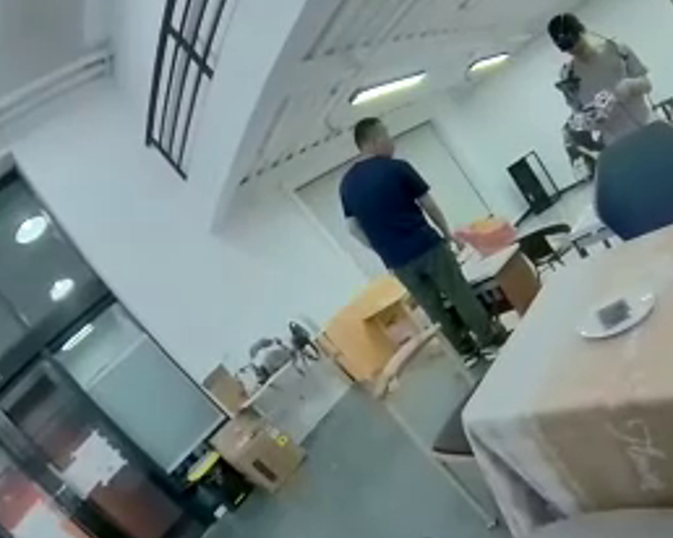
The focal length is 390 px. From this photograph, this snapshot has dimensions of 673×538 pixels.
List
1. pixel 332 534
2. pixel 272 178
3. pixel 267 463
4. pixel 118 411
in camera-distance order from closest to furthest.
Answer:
pixel 332 534 < pixel 267 463 < pixel 118 411 < pixel 272 178

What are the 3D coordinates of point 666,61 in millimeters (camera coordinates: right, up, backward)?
(4087, 3136, -4195)

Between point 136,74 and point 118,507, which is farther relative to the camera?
point 136,74

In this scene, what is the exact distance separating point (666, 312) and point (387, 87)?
403.2 centimetres

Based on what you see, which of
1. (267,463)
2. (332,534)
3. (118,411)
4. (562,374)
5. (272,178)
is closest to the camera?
(562,374)

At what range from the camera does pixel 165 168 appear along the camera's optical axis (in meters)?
4.57

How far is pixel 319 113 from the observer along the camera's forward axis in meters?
4.54

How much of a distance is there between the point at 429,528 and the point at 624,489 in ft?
3.92

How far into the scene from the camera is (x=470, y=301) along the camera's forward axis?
2499 millimetres

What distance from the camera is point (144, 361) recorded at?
13.104 ft

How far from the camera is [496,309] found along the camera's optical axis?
2.55 metres

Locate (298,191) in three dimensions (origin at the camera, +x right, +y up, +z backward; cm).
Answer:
(-48.2, 97.4, -524.4)

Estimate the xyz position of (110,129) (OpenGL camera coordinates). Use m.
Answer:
(-2.519, 1.651, -4.437)

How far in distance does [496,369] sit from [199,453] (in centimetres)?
393.4

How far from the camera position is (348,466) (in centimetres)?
254.4

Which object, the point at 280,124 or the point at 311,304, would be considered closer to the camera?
the point at 280,124

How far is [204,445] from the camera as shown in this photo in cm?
388.0

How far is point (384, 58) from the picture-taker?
4.07m

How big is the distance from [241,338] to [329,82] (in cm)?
270.5

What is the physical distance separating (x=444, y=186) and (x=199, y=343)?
4237 mm

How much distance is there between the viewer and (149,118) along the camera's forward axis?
13.734 ft

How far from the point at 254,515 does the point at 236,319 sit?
2064 mm
